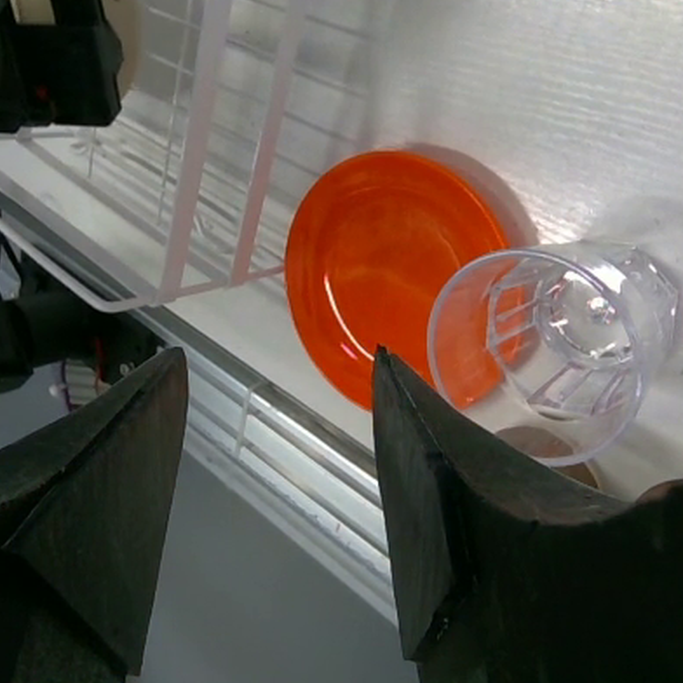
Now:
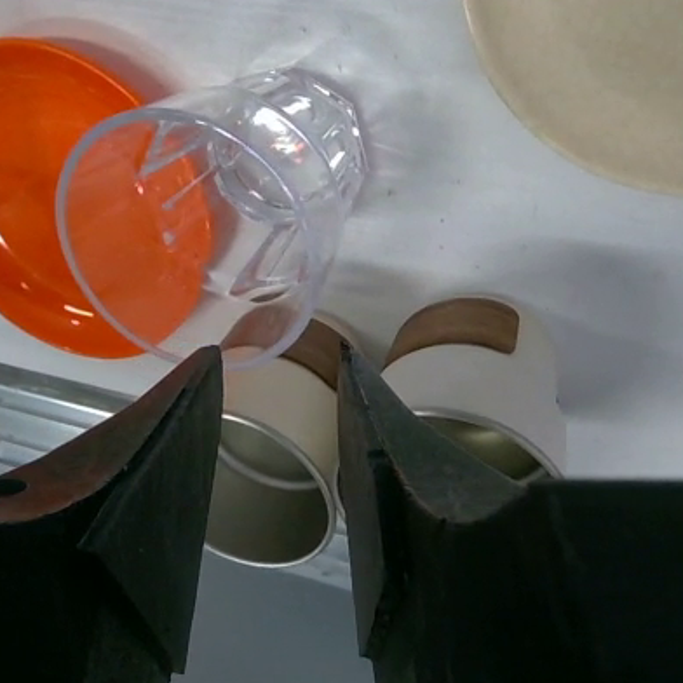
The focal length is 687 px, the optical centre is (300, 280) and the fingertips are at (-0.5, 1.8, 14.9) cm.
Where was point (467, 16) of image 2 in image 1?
out of view
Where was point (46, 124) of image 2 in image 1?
[410, 223]
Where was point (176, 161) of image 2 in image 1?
[516, 287]
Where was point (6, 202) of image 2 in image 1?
[348, 268]
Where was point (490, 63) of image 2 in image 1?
out of view
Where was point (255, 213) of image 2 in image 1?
[553, 345]
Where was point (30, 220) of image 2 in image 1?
[361, 287]
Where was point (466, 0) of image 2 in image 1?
out of view
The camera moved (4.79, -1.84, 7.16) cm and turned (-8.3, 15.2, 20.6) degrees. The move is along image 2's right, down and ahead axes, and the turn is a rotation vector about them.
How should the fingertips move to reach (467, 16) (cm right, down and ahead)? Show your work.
Same point in image 1: out of view, so can't triangulate
Estimated depth ≈ 21.1 cm
Right of the camera = (x - centre x) · depth / focal length = (467 - 300) · 21.1 / 687 = 5.1 cm
Down from the camera = (y - centre y) · depth / focal length = (16 - 280) · 21.1 / 687 = -8.1 cm
From the fingertips = (right, down, depth) - fingertips = (5.1, -8.1, 21.1) - (-0.5, 1.8, 14.9) = (5.6, -9.9, 6.2) cm
Between the fingers? no
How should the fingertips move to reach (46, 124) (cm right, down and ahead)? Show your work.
Same point in image 1: (410, 223)
Lens distortion: small
Without the rotation = (410, 223) rotated by (8.3, -15.2, -20.6) degrees = (185, 120)
Shift in x = 185 - 46 = 139 px
Pixels from centre = 185 - 300 = -115 px
Depth = (focal length · move right - pixels from centre · move ahead) / shift = (687 · 4.79 - (-115) · 7.16) / 139 = (3290.73 - (-823.4)) / 139 = 4114.13 / 139 = 29.6 cm
Right of the camera ≈ -11.1 cm
Down from the camera ≈ -6.8 cm
From the fingertips = (right, down, depth) - fingertips = (-11.1, -6.8, 29.6) - (-0.5, 1.8, 14.9) = (-10.6, -8.6, 14.7) cm
Between the fingers? no
